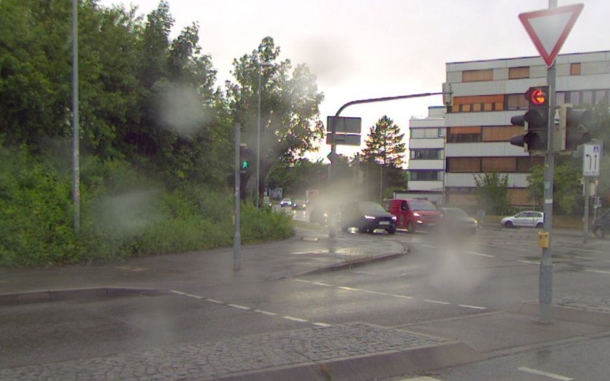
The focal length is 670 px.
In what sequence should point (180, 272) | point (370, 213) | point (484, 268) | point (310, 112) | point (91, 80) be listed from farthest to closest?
point (310, 112), point (370, 213), point (91, 80), point (484, 268), point (180, 272)

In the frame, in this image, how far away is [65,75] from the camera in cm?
1848

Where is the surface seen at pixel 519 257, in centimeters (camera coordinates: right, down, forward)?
(622, 189, 1980)

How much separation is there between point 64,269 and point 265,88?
132ft

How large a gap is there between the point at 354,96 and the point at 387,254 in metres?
12.5

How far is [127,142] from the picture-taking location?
2306cm

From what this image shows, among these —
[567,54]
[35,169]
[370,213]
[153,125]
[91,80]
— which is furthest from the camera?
[370,213]

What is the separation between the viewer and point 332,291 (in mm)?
11364

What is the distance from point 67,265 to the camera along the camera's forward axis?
1366 centimetres

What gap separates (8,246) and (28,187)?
2042mm

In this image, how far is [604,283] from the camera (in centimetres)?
1107

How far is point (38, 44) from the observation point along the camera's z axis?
19.1 metres

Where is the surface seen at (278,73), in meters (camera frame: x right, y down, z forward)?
(-1.97, -8.23, 49.12)

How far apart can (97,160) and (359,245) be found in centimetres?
847

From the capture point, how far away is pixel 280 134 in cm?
4587

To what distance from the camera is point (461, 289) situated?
12.1 m

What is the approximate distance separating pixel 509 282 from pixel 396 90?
18700 millimetres

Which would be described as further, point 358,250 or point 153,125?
point 153,125

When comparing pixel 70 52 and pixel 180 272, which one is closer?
pixel 180 272

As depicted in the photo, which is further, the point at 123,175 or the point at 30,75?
the point at 123,175

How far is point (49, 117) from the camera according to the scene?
61.5 feet

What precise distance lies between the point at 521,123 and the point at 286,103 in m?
41.7

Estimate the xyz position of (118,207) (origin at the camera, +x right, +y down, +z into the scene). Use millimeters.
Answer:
(-5056, 452, 17761)
